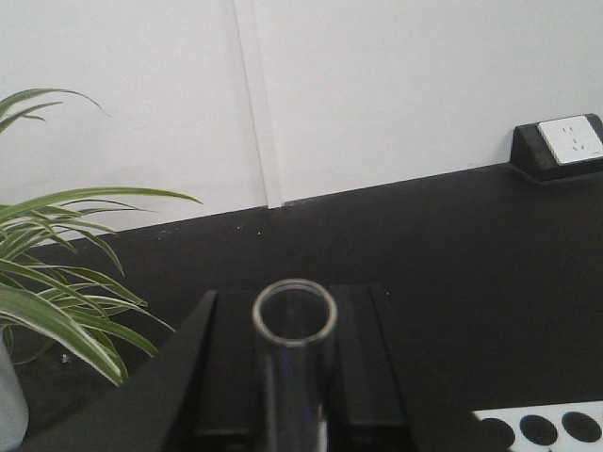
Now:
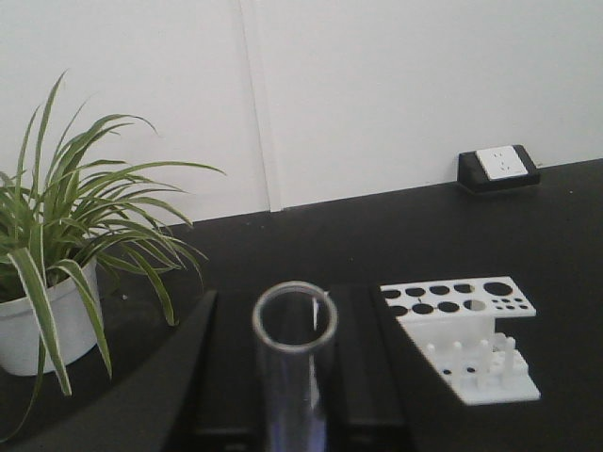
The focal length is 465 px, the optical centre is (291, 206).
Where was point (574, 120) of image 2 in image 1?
out of view
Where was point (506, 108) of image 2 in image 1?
[582, 66]
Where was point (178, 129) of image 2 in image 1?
[137, 102]
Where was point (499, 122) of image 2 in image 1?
[571, 85]
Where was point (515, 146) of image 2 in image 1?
[589, 116]
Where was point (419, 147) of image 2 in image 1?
[464, 119]
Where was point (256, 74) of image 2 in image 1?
[244, 22]
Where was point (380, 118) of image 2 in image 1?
[415, 81]
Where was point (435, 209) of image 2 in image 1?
[490, 208]
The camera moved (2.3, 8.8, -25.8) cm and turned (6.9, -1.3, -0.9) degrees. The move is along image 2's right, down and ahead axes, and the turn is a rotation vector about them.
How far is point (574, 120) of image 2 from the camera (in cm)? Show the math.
Match in image 1: out of view, so can't triangulate
Estimated depth ~ 108.2 cm
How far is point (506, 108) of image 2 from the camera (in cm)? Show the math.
Match in image 1: (582, 66)
Lens distortion: small
Without the rotation = (582, 66) rotated by (-6.9, 1.3, 0.9) degrees = (590, 128)
Shift in x = 590 - 506 = 84 px
Pixels from centre = 590 - 291 = 299 px
Depth = (focal length * move right - pixels from centre * move ahead) / shift = (465 * 2.3 - 299 * (-25.8)) / 84 = (1069.5 - (-7714.2)) / 84 = 8783.7 / 84 = 104.6 cm
